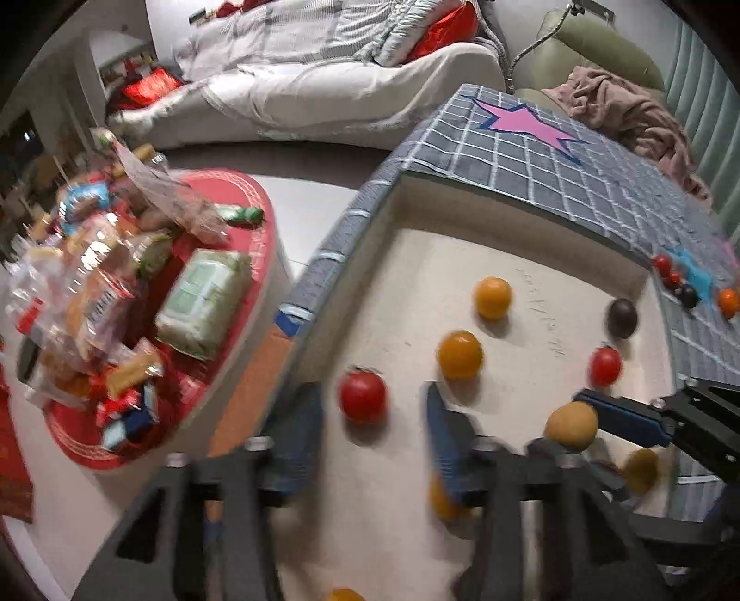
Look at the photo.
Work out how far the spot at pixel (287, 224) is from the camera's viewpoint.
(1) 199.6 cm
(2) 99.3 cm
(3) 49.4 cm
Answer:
(2) 99.3 cm
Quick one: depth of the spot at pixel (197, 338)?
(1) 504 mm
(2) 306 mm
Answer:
(2) 306 mm
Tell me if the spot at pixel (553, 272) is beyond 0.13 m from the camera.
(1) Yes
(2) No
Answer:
(1) Yes
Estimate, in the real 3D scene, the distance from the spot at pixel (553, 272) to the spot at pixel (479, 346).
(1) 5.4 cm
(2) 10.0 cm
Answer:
(2) 10.0 cm
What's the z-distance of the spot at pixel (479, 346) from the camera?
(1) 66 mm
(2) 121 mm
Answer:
(2) 121 mm
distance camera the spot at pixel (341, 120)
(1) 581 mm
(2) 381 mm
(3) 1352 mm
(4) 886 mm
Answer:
(4) 886 mm
